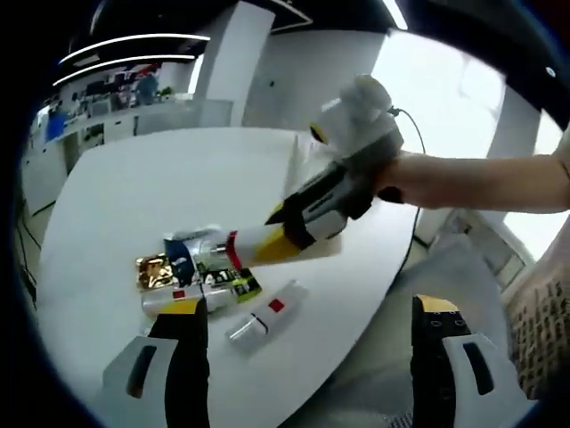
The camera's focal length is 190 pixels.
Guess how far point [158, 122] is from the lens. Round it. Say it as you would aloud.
ninety-five centimetres
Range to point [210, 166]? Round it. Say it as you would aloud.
fifty-one centimetres
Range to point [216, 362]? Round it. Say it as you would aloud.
fifteen centimetres
